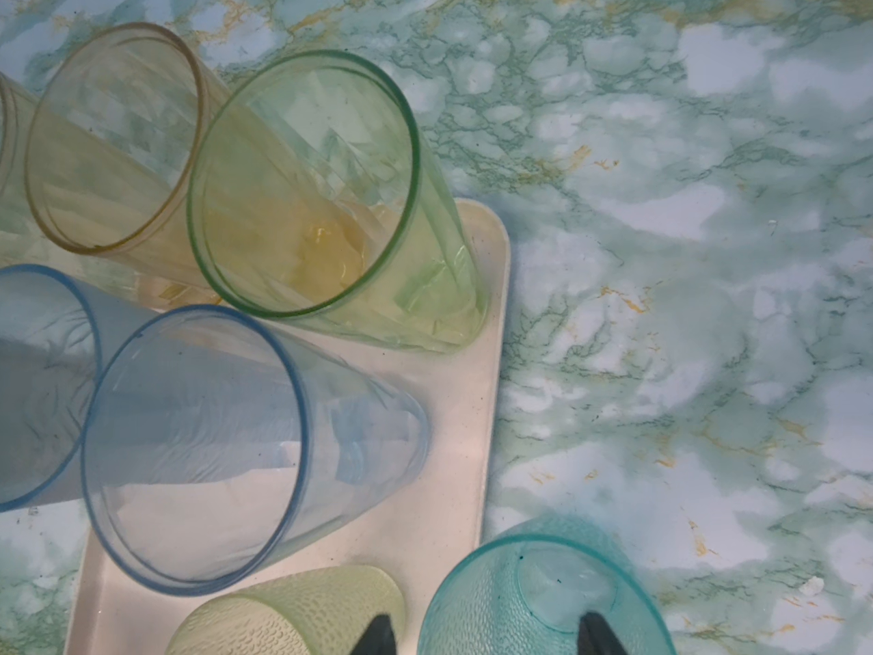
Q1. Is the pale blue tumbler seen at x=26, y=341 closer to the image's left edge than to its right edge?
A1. Yes

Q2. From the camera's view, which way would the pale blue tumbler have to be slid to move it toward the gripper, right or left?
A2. Right

